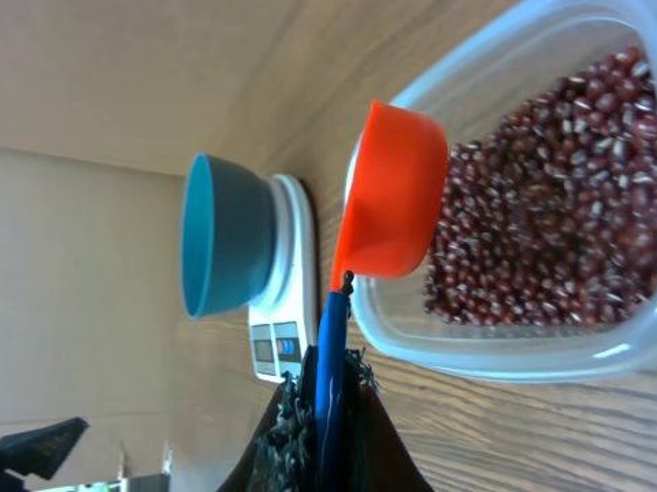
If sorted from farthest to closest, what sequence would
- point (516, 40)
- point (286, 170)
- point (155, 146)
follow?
point (155, 146) > point (286, 170) > point (516, 40)

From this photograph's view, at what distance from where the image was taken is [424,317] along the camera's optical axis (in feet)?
0.722

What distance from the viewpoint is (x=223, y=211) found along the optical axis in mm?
385

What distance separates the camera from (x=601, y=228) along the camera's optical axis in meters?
0.159

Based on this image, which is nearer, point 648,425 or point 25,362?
point 648,425

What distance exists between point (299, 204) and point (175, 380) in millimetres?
839

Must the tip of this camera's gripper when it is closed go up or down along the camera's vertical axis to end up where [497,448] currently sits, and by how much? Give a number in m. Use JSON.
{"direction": "down", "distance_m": 0.071}

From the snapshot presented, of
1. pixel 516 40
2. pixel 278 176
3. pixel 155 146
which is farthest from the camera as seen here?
pixel 155 146

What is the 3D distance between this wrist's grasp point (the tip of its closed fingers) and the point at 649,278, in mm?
109

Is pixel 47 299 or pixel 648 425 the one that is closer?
pixel 648 425

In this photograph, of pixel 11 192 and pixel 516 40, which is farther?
pixel 11 192

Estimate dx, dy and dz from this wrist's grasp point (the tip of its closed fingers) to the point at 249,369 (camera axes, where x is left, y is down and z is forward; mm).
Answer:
(107, 130, 501)

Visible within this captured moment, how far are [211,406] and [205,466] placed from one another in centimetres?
11.2

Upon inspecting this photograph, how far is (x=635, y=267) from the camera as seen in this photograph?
0.464 ft

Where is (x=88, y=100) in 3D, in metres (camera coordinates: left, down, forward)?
(0.416, -0.253, 0.777)

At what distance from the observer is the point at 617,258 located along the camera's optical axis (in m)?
0.152

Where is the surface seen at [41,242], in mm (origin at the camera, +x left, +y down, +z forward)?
(660, -8, 1037)

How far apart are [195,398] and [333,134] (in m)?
0.680

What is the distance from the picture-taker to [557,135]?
16.8 centimetres

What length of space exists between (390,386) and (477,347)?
0.173 meters

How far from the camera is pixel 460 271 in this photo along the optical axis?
0.214 m

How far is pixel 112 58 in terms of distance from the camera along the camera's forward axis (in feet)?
2.130

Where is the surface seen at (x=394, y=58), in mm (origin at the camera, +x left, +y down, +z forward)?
(-51, -144, 338)

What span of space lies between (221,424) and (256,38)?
22.69 inches

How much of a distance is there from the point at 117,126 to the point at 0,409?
0.680m

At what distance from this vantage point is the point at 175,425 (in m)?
1.065

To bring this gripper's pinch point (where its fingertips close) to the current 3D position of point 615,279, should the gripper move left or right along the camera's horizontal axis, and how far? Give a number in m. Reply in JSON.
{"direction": "right", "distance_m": 0.098}
